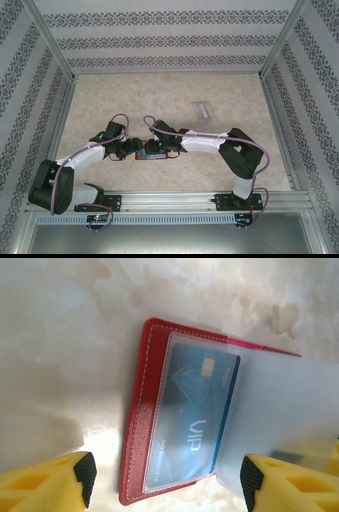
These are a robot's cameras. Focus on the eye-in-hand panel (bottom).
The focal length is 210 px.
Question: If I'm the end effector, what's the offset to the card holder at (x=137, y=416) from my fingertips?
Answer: Left 1.6 cm, up 1.0 cm and forward 2.1 cm

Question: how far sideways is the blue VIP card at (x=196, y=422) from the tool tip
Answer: Right 1.8 cm

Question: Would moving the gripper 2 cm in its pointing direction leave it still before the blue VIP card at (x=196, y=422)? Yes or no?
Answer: Yes

